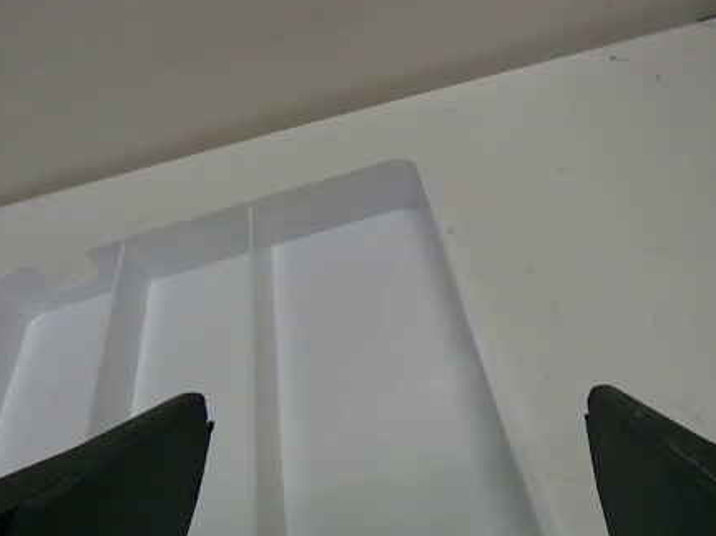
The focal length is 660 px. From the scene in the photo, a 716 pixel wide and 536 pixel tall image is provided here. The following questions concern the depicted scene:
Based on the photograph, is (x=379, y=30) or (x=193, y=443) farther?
(x=379, y=30)

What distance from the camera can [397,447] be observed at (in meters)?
0.28

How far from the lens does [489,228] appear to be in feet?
1.24

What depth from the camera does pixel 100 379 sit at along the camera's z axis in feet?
1.13

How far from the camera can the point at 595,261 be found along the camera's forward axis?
0.34 metres

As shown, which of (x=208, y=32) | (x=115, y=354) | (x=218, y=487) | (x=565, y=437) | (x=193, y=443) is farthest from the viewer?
(x=208, y=32)

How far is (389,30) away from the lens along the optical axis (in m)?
0.50

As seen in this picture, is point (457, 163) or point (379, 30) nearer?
point (457, 163)

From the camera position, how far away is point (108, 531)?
0.10 meters

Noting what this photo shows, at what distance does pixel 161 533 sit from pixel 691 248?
0.30 meters

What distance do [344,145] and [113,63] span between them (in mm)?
176

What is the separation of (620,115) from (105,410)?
14.07 inches

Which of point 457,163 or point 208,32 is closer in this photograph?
point 457,163

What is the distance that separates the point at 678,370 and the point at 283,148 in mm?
334

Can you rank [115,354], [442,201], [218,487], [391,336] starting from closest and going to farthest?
[218,487], [391,336], [115,354], [442,201]

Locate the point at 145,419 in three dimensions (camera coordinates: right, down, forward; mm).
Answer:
(-39, 28, 124)

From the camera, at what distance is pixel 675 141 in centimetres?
39.3

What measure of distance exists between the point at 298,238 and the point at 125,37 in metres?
0.21

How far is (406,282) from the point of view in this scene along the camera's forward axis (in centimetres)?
35.8

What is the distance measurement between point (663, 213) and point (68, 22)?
0.41 metres

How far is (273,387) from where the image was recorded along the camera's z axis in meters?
0.33

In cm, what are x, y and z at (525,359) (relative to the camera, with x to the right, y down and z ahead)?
(7.9, 4.3, 30.1)

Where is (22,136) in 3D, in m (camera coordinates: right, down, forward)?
(-0.255, -0.099, 0.533)
